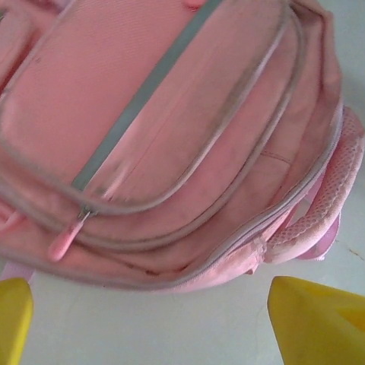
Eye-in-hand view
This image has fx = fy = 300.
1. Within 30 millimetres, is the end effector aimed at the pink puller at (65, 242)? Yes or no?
No.
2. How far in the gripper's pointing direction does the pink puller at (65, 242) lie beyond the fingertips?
Approx. 90 millimetres.
